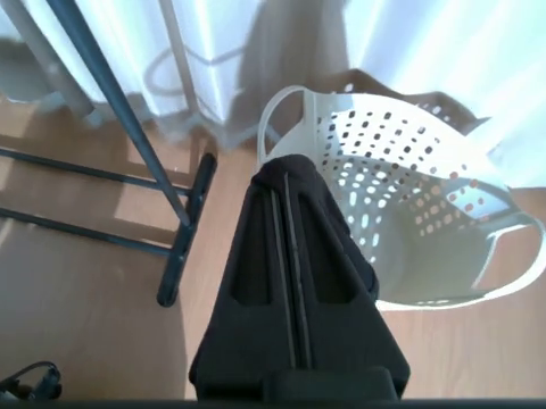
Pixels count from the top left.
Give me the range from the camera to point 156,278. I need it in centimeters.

About 87.6 centimeters.

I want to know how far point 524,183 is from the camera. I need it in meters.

About 0.955 meters.

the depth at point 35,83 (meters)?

About 0.978 meters.

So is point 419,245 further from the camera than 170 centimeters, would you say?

No.

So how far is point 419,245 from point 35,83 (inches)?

About 42.7 inches.

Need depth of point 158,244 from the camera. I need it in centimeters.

About 90.6 centimeters.

